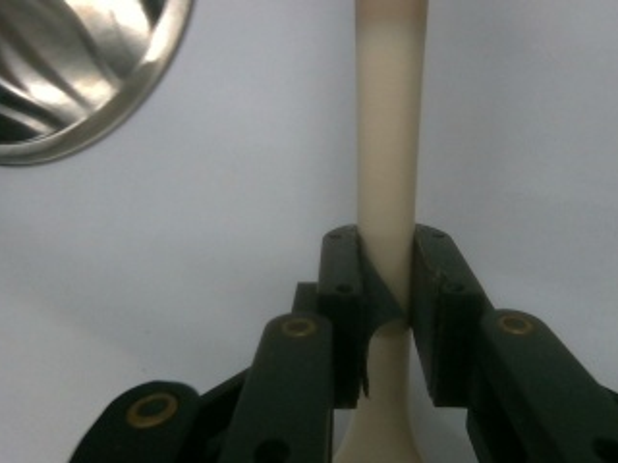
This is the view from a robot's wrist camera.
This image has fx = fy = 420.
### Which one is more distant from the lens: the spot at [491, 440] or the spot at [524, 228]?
spot at [524, 228]

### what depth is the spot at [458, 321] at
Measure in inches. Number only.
2.9

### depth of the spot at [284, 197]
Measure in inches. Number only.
5.9

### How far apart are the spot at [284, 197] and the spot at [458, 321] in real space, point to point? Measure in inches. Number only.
3.5

